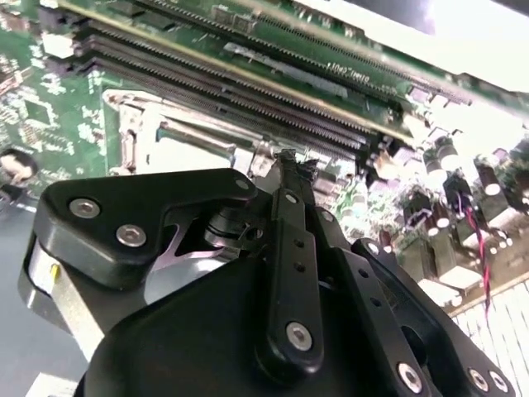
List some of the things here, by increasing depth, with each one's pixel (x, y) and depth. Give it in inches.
- green RAM module: [466, 88]; 2.4 in
- green RAM module: [311, 52]; 5.1 in
- black cylindrical capacitor: [447, 155]; 5.7 in
- red and black wire: [470, 217]; 5.8 in
- black cylindrical capacitor: [521, 178]; 5.8 in
- black cylindrical capacitor: [488, 177]; 5.9 in
- black cylindrical capacitor: [436, 174]; 5.9 in
- green computer motherboard: [78, 78]; 6.3 in
- black cylindrical capacitor: [440, 212]; 6.6 in
- black cylindrical capacitor: [431, 227]; 6.8 in
- black cylindrical capacitor: [385, 240]; 7.5 in

